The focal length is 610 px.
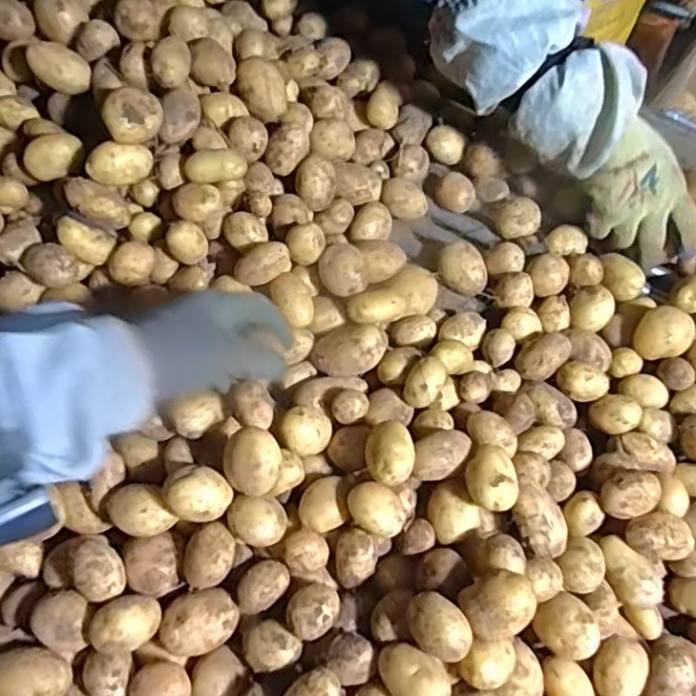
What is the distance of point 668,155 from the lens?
0.603m

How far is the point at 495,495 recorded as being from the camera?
0.474 m

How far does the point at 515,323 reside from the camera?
61.2cm

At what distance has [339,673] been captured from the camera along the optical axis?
43.5 centimetres

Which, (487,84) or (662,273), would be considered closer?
(487,84)

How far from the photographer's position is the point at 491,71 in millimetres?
576

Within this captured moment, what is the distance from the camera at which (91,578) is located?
1.477 ft

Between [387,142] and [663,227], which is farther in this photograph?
[387,142]

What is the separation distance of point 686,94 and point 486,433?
2.557 feet

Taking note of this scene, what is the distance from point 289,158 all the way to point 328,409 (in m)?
0.261

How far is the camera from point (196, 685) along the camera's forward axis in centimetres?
45.0

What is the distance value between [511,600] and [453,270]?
329mm

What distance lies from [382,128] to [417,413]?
0.344 m

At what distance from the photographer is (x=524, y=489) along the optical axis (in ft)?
1.626

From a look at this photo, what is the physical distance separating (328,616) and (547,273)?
0.395m

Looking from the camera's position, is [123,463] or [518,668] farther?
[123,463]

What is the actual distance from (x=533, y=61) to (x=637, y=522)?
1.386ft

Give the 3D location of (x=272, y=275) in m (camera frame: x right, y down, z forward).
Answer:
(-0.070, -0.068, 0.573)

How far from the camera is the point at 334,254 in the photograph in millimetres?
588

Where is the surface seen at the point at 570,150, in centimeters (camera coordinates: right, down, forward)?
(22.1, -19.7, 59.7)

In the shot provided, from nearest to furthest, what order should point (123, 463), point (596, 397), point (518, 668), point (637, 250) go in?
1. point (518, 668)
2. point (123, 463)
3. point (596, 397)
4. point (637, 250)

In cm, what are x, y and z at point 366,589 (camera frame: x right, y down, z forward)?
(1.5, 19.3, 48.9)

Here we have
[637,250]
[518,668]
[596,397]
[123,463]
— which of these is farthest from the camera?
[637,250]
